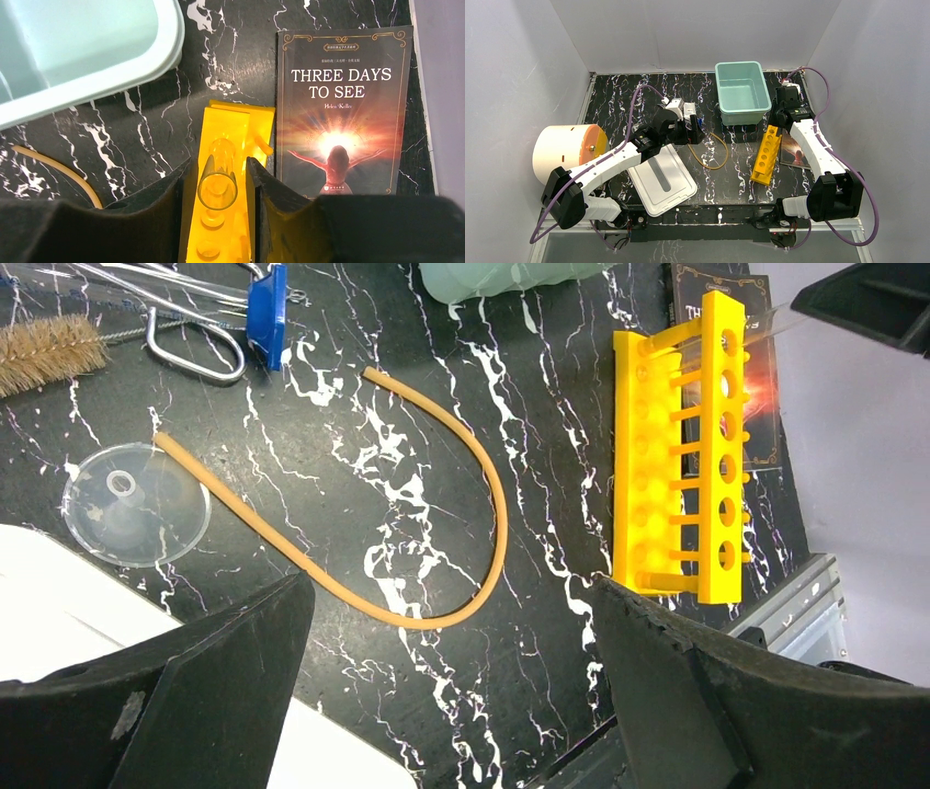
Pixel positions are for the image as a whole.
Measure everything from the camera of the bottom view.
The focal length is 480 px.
Counting only the direction the gripper points, the brush at (49, 351) is ahead of the jaw tips by 11.6 cm.
In the left-right direction, the brush at (49, 351) is displaced from the claw by 18.2 cm left.
